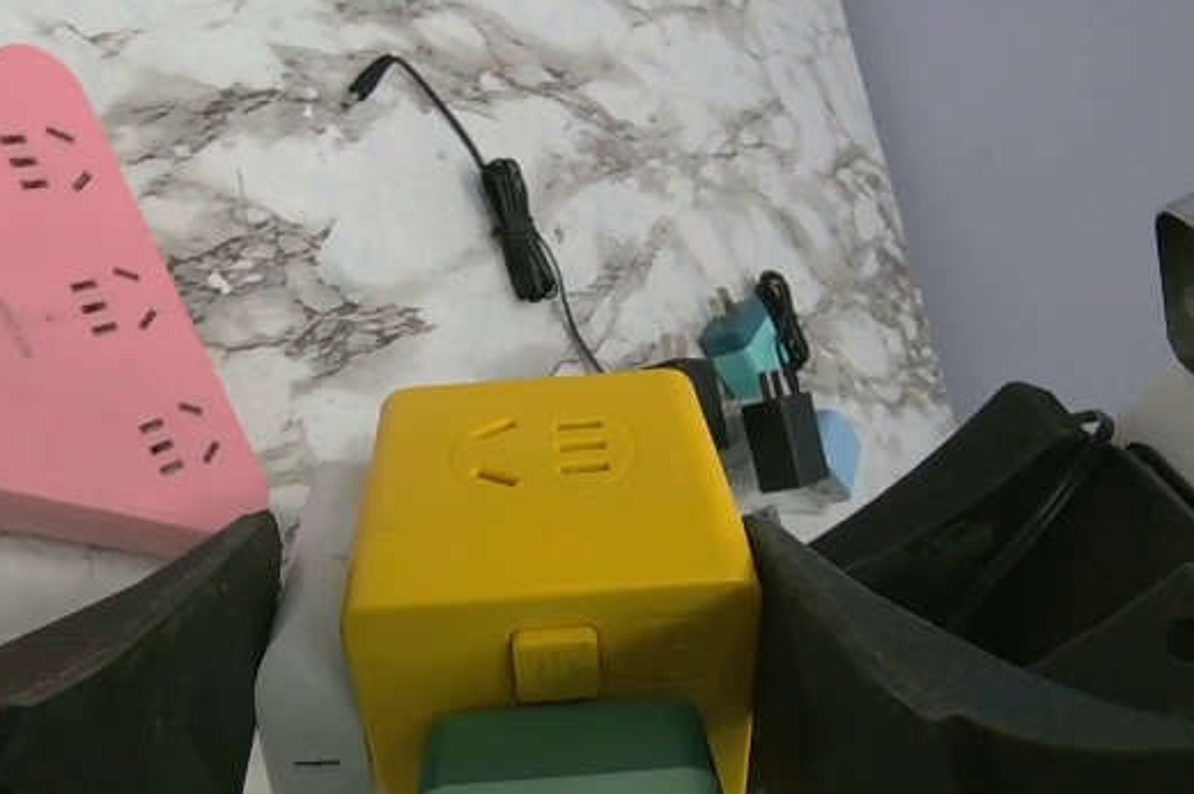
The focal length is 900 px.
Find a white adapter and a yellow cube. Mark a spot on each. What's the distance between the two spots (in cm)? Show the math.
White adapter: pixel (308, 721), depth ≈ 12.9 cm
Yellow cube: pixel (549, 549), depth ≈ 12.3 cm
Gap across the image ≈ 4.3 cm
Depth gap = 12.9 − 12.3 = 0.6 cm
Distance = √(gap across the image² + depth gap²) = √(4.3² + 0.6²) = 4.3 cm
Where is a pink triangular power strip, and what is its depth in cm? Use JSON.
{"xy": [14, 377], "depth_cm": 22.0}
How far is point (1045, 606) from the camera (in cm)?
18.5
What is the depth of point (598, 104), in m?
0.49
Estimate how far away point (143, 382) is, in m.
0.25
